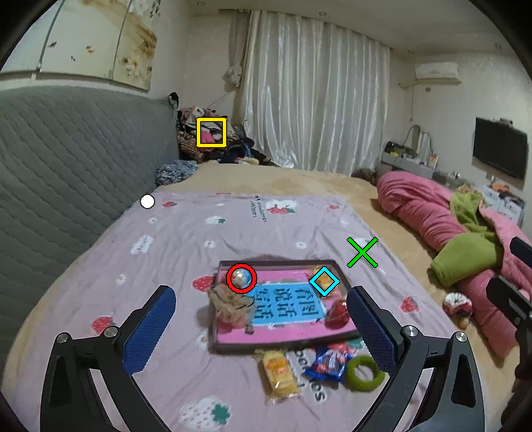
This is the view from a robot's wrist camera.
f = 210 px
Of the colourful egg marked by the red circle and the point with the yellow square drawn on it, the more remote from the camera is the point with the yellow square drawn on it.
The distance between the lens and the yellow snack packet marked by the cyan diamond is 0.452 m.
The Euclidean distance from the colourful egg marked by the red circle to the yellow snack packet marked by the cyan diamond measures 0.191 m.
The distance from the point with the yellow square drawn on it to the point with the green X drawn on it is 1.669 m.
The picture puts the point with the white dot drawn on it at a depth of 0.795 m.
